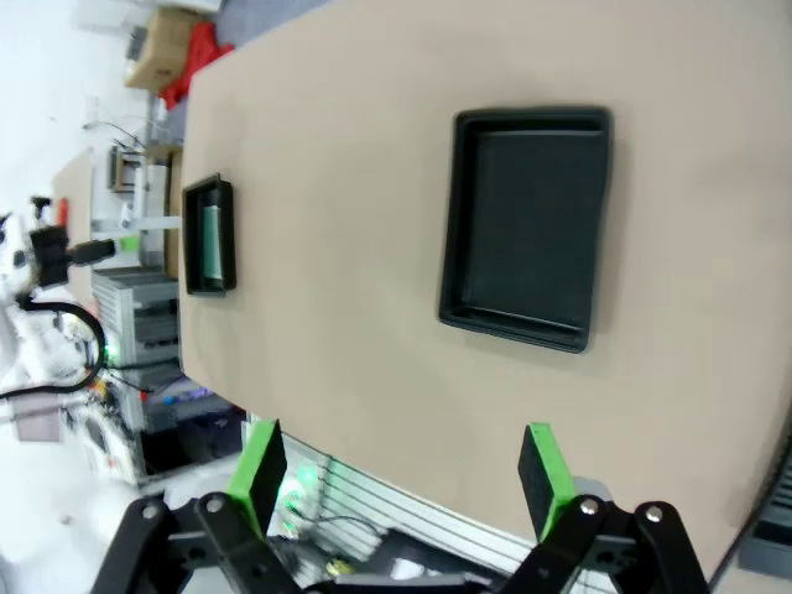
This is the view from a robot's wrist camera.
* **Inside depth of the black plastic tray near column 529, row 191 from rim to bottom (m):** 0.029
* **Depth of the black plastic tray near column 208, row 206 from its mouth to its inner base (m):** 0.029
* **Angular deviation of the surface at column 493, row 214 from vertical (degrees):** 89
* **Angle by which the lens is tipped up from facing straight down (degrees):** 38
